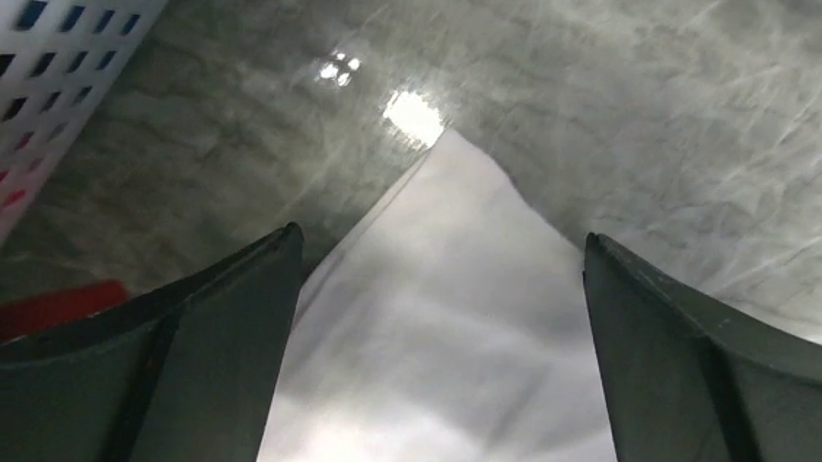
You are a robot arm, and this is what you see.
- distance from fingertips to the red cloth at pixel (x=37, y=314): 11.9 cm
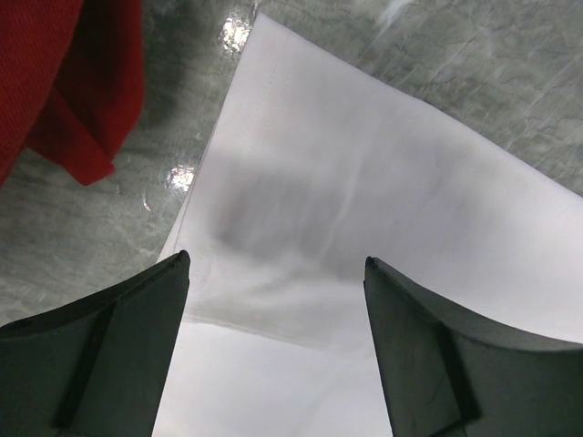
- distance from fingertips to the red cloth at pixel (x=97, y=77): 9.2 cm
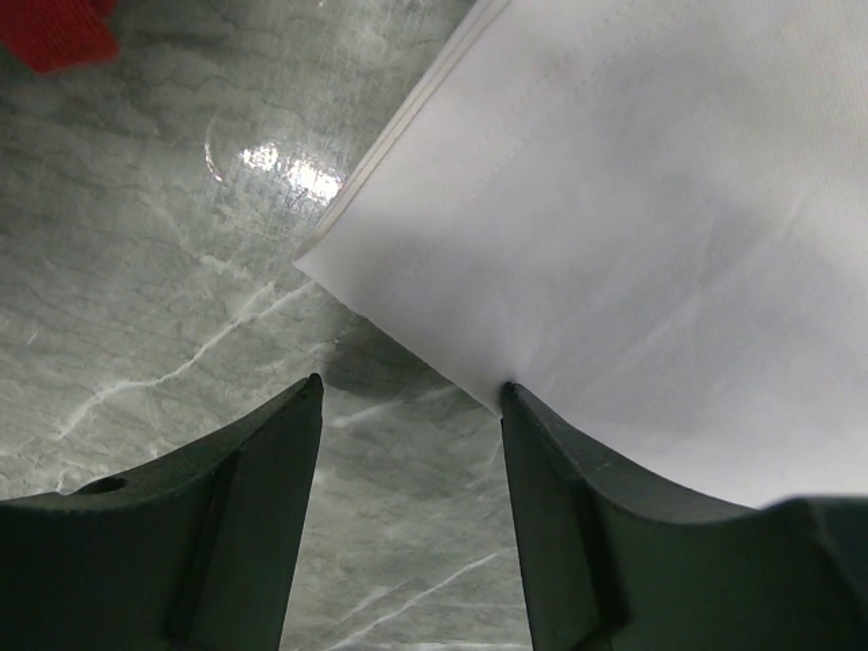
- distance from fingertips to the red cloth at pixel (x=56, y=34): 10.7 cm
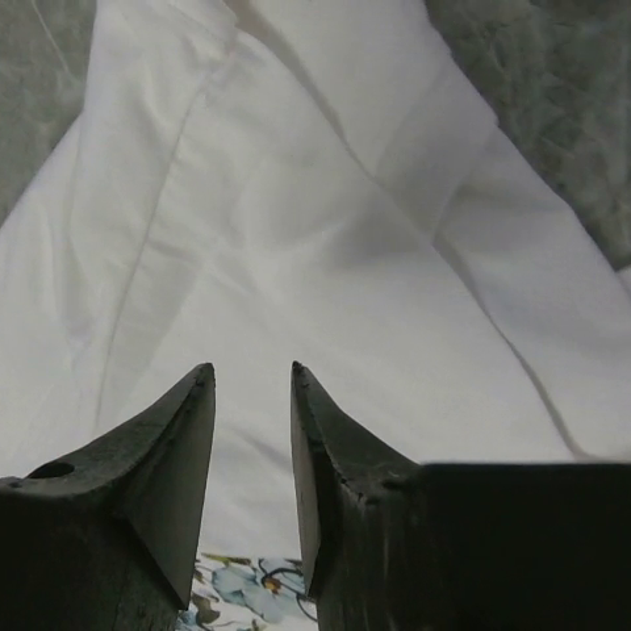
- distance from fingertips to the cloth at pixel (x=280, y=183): 6.6 cm
